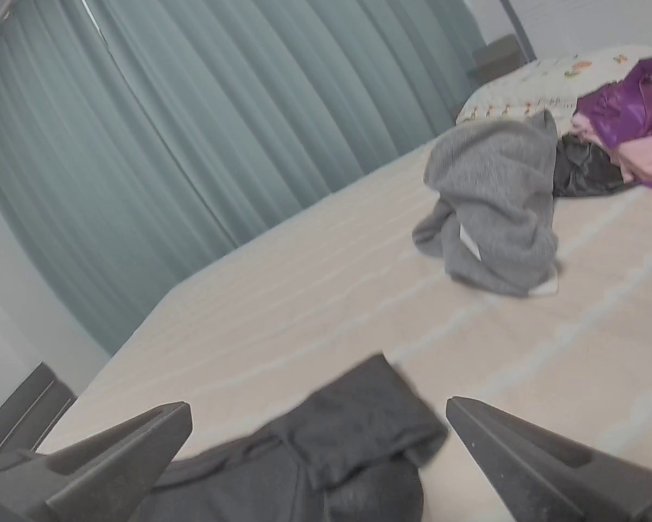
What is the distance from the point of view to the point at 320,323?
0.348m

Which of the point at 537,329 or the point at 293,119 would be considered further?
the point at 293,119

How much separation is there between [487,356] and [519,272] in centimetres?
7.2

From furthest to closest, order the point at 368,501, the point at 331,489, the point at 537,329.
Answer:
the point at 537,329 → the point at 331,489 → the point at 368,501

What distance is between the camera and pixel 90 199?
4.548 feet

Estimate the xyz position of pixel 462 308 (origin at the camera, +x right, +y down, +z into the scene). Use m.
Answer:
(0.124, 0.043, 0.241)

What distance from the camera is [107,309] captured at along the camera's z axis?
171.6cm

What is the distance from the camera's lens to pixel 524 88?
1.991 ft

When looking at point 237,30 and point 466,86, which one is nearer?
point 237,30

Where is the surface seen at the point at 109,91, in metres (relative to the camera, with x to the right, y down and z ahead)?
(-1.178, -0.945, 1.154)

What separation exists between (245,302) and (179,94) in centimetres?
127.2

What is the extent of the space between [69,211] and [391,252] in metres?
2.051

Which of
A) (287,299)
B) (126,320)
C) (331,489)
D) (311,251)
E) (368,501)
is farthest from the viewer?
(126,320)

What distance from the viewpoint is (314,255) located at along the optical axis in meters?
0.578

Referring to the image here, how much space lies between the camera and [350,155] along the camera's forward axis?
1.343 metres

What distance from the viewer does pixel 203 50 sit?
1.117 meters

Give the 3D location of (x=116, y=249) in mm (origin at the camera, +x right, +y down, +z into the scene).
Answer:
(-1335, -78, 1526)

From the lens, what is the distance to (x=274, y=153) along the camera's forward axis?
1339 millimetres

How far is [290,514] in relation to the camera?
0.148m

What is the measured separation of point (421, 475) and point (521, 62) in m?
1.478

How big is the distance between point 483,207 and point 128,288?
2.054m

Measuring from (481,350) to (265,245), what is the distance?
2.672 ft

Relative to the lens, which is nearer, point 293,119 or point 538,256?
point 538,256
